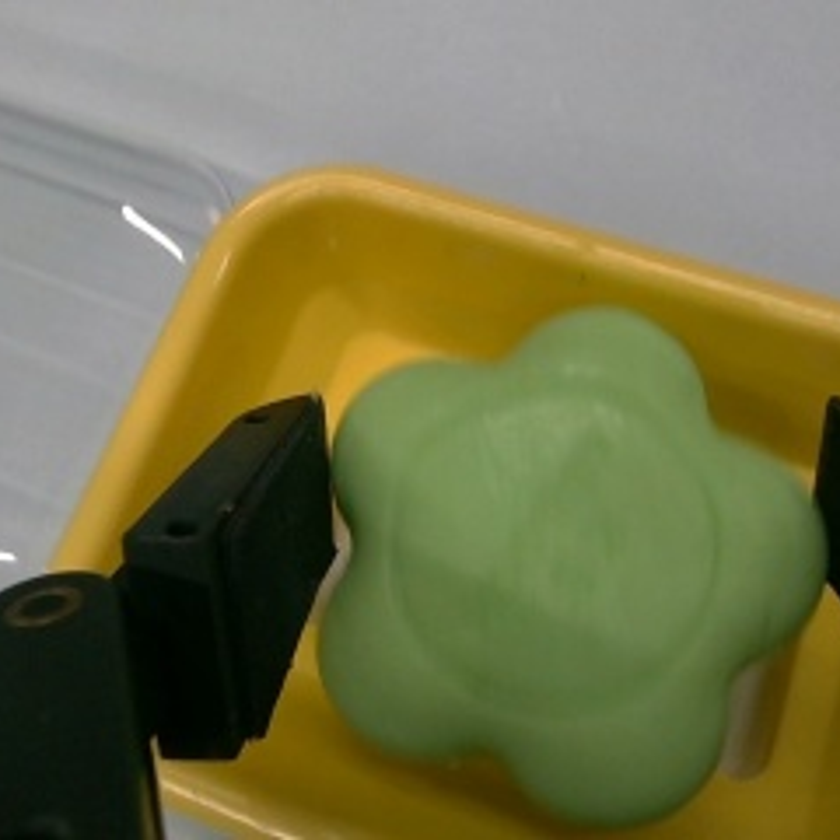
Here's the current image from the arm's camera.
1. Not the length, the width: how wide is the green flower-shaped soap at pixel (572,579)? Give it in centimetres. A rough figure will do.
6 cm
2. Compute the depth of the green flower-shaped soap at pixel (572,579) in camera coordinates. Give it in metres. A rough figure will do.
0.09 m
